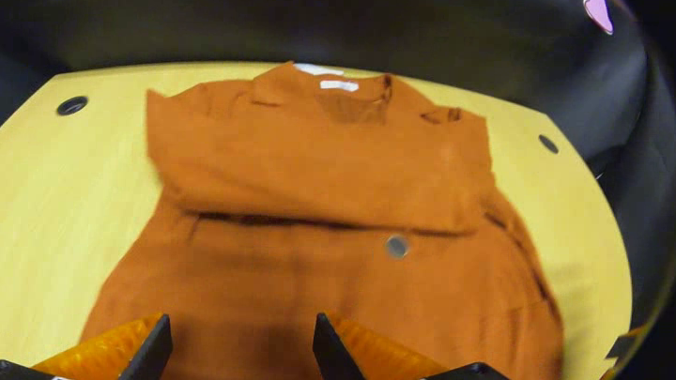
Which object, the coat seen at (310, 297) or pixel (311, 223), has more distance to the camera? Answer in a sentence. Between pixel (311, 223) and the coat seen at (310, 297), the one that lies farther from the camera is pixel (311, 223).
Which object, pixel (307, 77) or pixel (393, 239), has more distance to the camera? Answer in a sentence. Between pixel (393, 239) and pixel (307, 77), the one that lies farther from the camera is pixel (307, 77).
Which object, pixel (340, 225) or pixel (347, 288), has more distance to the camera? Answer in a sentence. Between pixel (347, 288) and pixel (340, 225), the one that lies farther from the camera is pixel (340, 225).
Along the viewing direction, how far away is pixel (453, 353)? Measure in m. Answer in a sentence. Relative to the camera, pixel (453, 353) sits at a depth of 0.179 metres.
